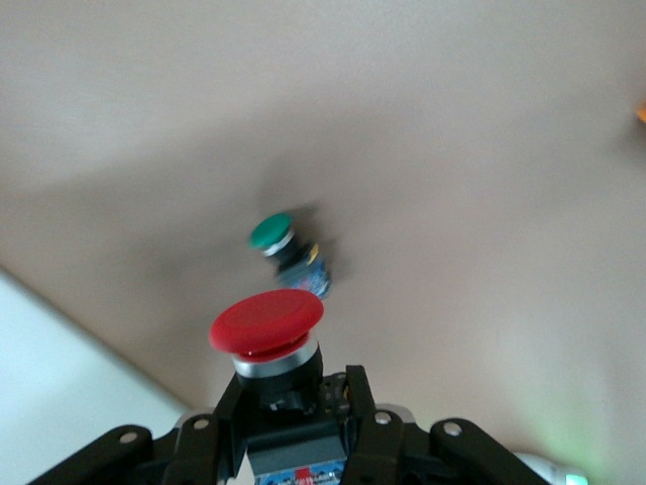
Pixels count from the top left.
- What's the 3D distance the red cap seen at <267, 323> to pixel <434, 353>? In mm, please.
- 323 mm
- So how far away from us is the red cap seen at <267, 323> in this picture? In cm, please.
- 12.3 cm
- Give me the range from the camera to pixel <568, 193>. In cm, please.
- 31.8 cm
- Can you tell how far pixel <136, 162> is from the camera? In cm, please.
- 32.6 cm
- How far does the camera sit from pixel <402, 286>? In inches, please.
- 14.5 in
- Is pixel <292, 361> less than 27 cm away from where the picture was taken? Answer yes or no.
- yes
